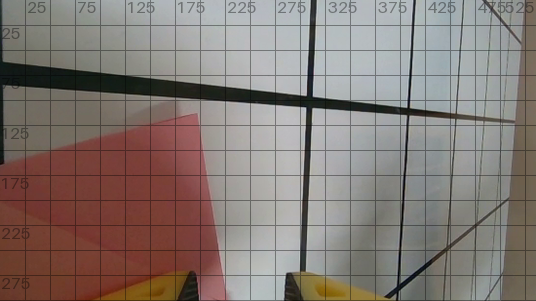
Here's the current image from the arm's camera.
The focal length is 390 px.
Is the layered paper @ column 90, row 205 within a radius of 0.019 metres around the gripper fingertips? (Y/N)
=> N
